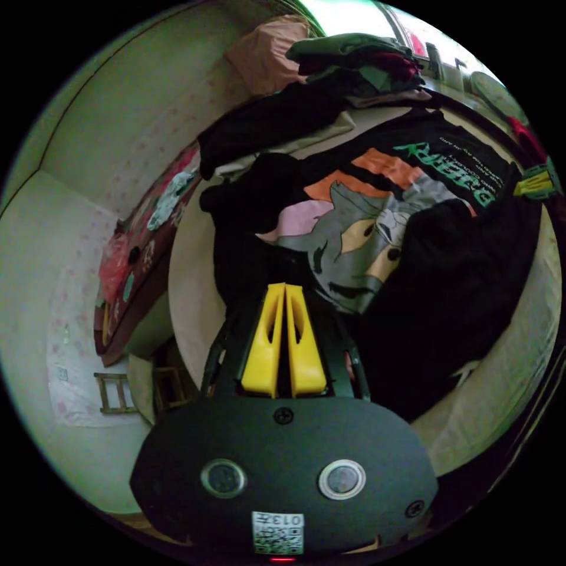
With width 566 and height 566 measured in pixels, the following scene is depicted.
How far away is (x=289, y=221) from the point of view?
27.0 centimetres

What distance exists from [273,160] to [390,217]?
0.242 metres

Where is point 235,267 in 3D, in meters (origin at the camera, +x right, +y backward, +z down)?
(-0.087, -0.282, -0.034)

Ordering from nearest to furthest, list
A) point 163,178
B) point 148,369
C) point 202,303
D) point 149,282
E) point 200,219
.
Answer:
1. point 202,303
2. point 200,219
3. point 149,282
4. point 148,369
5. point 163,178

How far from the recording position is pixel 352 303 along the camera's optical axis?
0.204 metres

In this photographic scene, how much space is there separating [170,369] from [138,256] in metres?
1.030

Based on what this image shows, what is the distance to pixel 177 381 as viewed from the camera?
4.063ft

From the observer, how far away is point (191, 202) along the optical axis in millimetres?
496

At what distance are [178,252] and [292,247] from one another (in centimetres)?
36.8

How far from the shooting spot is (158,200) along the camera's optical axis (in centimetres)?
113.8

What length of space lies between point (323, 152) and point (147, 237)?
1.134 meters

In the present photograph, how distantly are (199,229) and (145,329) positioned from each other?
127.2 cm

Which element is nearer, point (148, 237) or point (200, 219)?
point (200, 219)

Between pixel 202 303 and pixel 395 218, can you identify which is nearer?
pixel 395 218

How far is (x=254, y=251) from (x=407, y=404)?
31.5cm

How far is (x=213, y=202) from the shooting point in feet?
0.937

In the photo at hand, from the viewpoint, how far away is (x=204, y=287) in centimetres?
32.7

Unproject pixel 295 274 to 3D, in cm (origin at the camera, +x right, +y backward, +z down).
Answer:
(1.4, -24.3, -1.9)

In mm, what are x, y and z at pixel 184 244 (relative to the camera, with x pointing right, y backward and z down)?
(-295, -422, -125)

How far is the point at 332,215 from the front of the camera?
25.1cm

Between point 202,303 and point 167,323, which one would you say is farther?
point 167,323

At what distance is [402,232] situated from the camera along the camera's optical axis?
0.640 ft

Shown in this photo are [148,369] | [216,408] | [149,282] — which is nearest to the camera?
[216,408]
